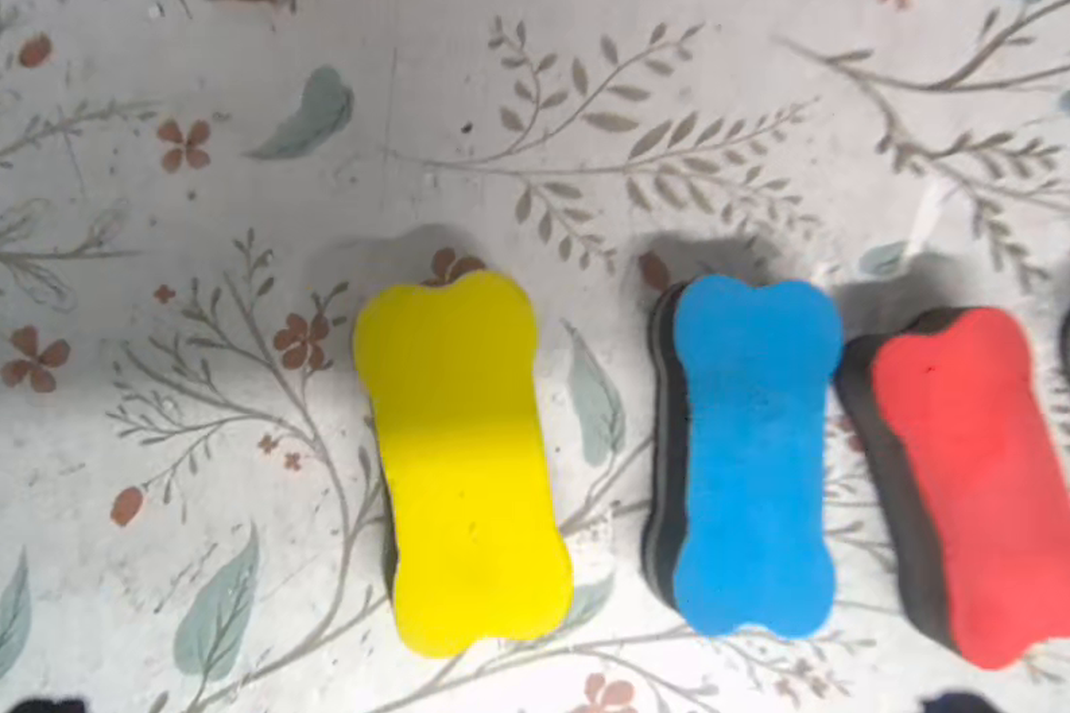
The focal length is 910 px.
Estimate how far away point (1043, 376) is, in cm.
22.0
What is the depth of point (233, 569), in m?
0.199
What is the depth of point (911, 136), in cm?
22.3
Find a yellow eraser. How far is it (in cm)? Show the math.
Location: (438, 340)
Edge pixels: (385, 476), (543, 451)
Size in pixels = √((543 − 385)² + (476 − 451)²) = 160 px
True size ≈ 3.3 cm
Depth = focal length × true size / size in pixels = 910 × 3.3 / 160 = 18.8 cm
